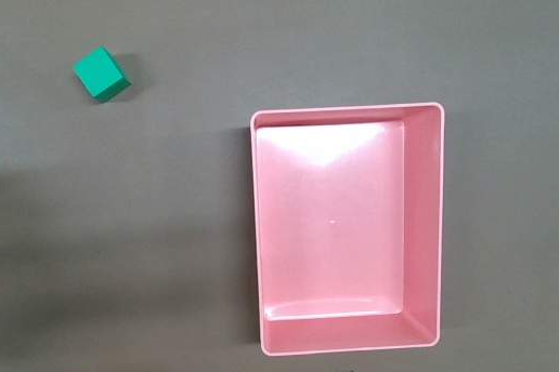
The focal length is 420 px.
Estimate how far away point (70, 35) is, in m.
0.585
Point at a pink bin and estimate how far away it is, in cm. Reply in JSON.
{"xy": [349, 176], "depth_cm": 62.1}
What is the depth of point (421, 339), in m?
0.576
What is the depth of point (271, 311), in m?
0.658
